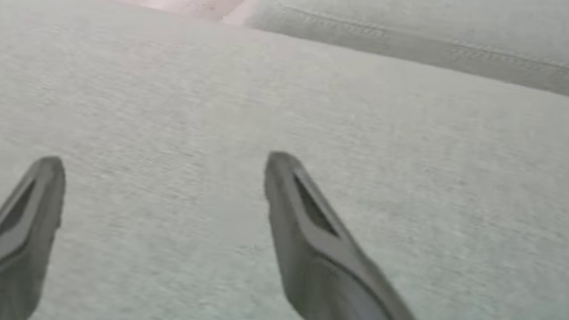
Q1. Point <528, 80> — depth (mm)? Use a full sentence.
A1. In camera coordinates, point <528, 80> has a depth of 494 mm.

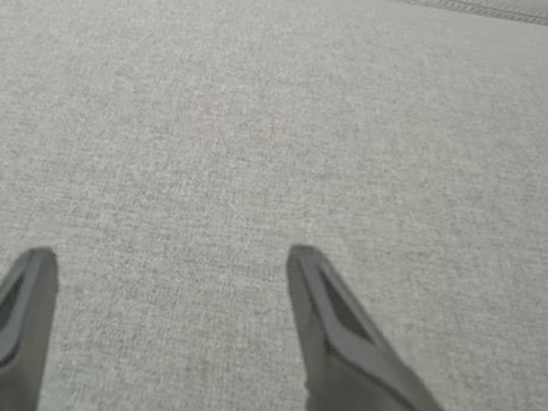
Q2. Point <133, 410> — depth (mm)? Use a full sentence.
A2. In camera coordinates, point <133, 410> has a depth of 146 mm.

